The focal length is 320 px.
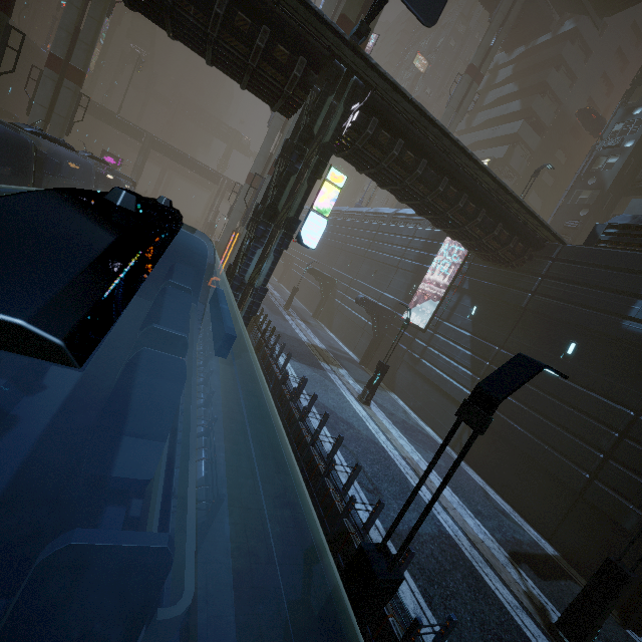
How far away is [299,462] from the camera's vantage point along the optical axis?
943 cm

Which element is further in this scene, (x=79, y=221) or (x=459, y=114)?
(x=459, y=114)

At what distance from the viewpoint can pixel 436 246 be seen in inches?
937

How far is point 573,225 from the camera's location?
26.8 m

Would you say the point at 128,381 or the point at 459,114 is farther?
the point at 459,114

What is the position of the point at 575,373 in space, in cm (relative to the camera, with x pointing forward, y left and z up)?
(1379, -1092, -226)

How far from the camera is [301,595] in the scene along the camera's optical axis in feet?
19.3

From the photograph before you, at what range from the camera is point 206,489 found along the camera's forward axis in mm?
6141

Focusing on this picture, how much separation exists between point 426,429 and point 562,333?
8361mm

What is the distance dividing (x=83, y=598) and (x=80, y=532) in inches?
14.2

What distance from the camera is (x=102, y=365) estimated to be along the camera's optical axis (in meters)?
3.98

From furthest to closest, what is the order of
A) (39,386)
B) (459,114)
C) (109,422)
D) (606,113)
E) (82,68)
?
(606,113), (459,114), (82,68), (39,386), (109,422)

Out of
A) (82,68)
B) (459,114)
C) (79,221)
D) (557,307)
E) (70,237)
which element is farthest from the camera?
(459,114)

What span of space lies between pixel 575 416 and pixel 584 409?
17.2 inches

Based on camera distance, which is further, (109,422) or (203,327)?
(203,327)

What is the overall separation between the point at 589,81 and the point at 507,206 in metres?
39.2

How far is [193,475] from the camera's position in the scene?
8.04 ft

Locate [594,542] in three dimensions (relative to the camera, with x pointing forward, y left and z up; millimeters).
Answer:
(11477, -9773, -7908)

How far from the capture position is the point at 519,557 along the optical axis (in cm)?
1057

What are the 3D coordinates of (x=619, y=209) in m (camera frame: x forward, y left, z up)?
(26.11, -24.27, 9.10)

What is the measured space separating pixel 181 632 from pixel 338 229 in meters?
39.5

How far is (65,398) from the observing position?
3195 millimetres

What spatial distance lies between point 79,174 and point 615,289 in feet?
92.0
